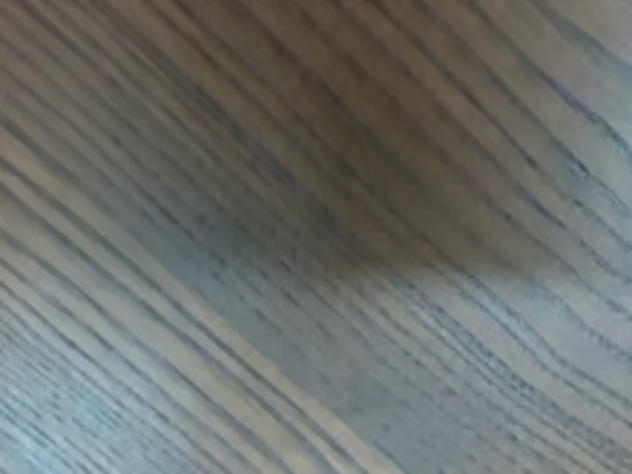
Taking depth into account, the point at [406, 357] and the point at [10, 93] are 0.115 m apart.
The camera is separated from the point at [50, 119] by 0.232 m.
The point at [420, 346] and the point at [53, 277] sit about 0.095 m from each other.
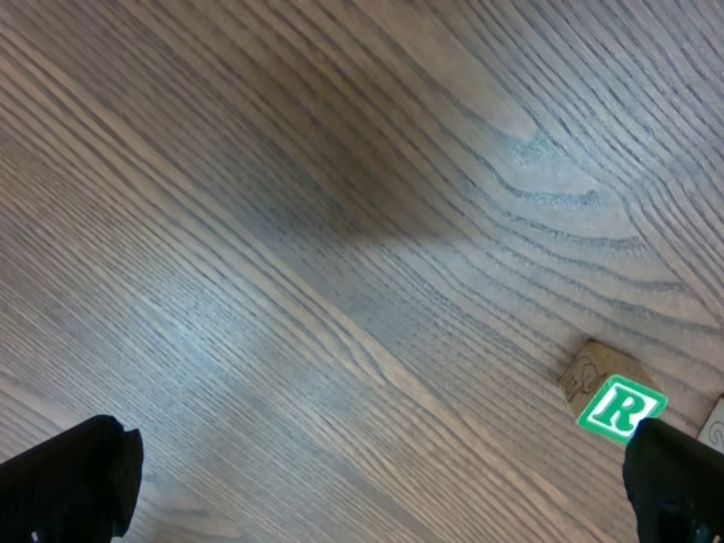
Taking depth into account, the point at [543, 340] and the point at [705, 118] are 0.118 m apart.
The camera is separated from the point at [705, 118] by 0.198 m.
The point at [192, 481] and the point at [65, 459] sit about 0.246 m from each other.
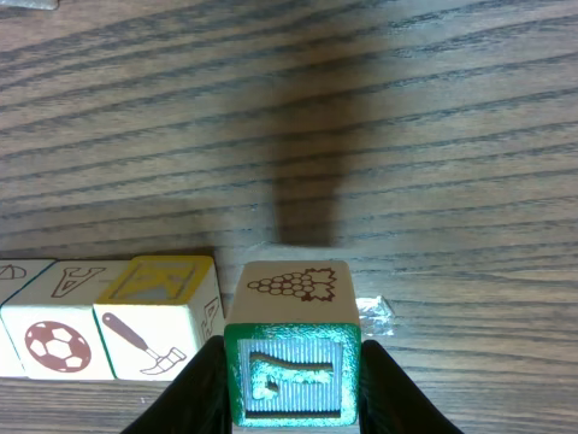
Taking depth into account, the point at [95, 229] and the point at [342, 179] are 0.090 m apart.
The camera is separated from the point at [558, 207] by 0.121 m.
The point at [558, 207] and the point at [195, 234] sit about 0.121 m from each other.
